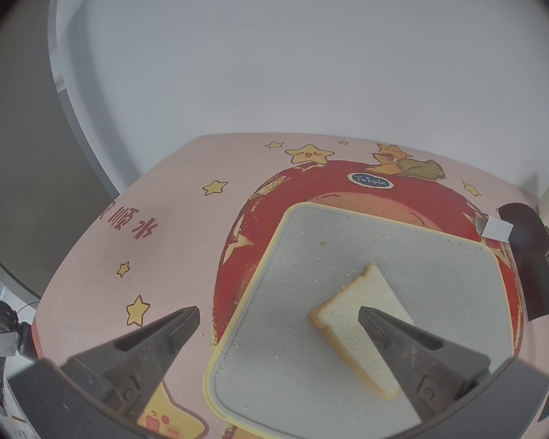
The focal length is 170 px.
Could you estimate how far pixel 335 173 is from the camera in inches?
9.20

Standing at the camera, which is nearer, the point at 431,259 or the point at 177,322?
the point at 177,322

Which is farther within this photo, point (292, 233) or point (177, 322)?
point (292, 233)

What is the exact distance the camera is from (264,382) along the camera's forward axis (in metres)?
0.079

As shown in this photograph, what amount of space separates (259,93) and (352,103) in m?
0.202

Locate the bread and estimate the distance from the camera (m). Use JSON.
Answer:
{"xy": [353, 315], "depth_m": 0.093}

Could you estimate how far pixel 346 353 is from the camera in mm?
79

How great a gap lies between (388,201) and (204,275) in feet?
0.718

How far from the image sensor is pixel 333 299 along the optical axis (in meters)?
0.103

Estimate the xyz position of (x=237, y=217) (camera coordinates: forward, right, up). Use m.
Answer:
(0.188, -0.041, 0.002)

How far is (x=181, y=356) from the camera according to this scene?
0.093m

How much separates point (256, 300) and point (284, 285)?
0.025 metres

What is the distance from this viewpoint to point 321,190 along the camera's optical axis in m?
0.208

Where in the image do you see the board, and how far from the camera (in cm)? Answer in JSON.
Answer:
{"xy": [274, 374], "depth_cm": 8.3}

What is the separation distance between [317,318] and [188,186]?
0.827 feet

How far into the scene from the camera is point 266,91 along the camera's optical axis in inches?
12.66

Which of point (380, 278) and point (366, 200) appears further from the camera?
point (366, 200)

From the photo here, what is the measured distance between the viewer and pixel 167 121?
439 mm

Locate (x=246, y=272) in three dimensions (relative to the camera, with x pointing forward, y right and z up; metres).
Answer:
(0.139, -0.024, -0.045)
